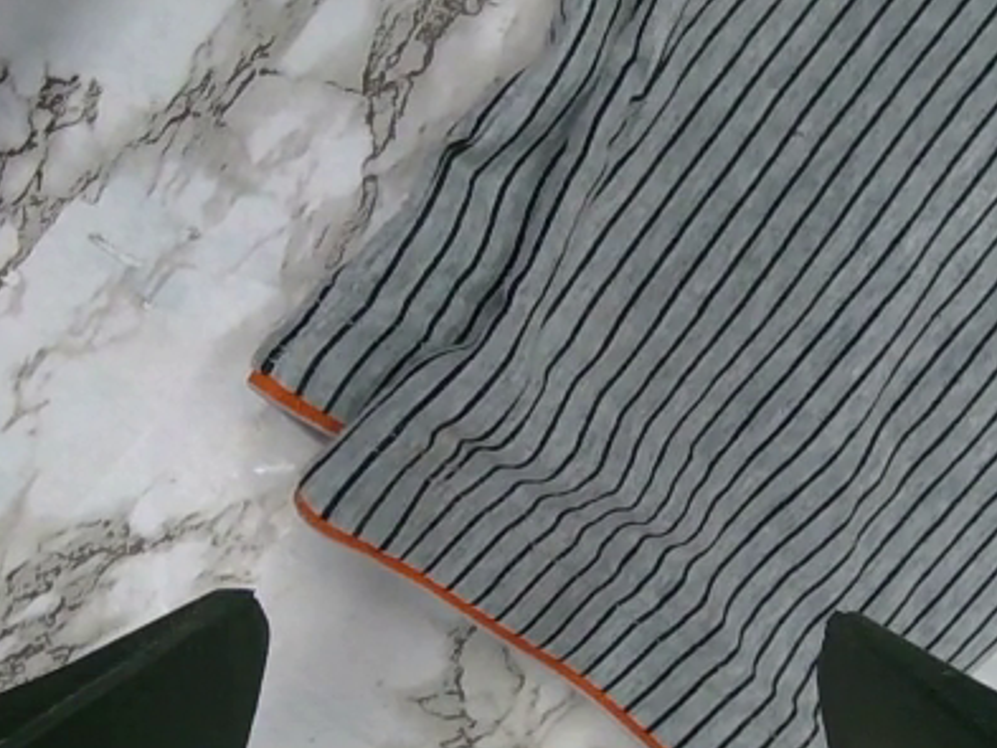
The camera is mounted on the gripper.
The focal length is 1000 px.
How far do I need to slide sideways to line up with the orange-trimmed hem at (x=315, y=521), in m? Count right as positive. -0.046
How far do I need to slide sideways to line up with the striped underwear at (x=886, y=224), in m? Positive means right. +0.076
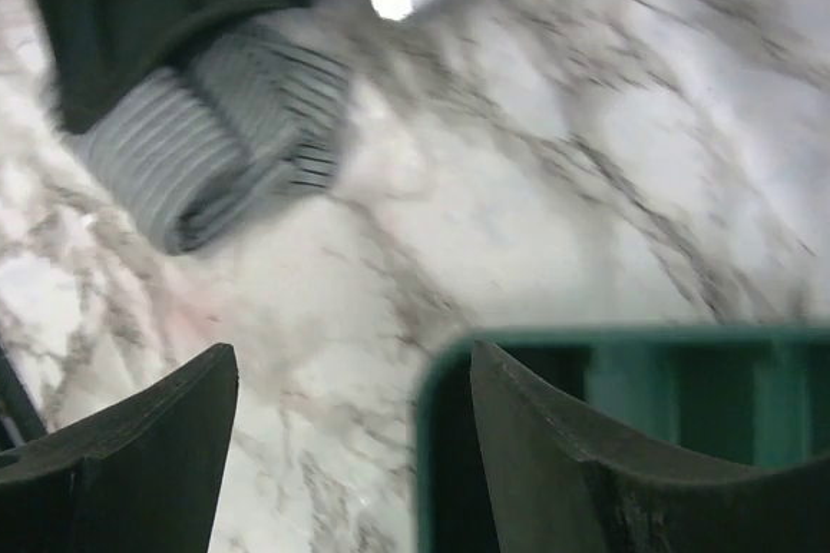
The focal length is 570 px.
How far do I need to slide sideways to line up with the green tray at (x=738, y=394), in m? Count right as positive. +0.177
